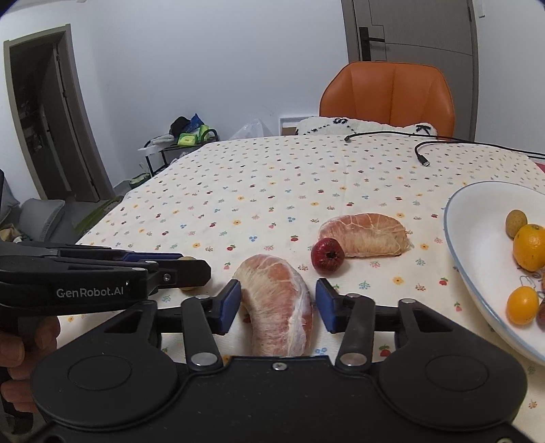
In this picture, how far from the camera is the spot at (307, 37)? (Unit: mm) Roughly 1293 mm
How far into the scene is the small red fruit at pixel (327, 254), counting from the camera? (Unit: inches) Roughly 7 in
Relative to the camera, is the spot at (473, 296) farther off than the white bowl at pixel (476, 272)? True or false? False
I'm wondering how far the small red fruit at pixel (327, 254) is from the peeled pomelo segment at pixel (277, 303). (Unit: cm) Roughly 6 cm
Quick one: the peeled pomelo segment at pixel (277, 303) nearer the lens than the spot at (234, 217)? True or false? True
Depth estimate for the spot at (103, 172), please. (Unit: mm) Roughly 2188 mm
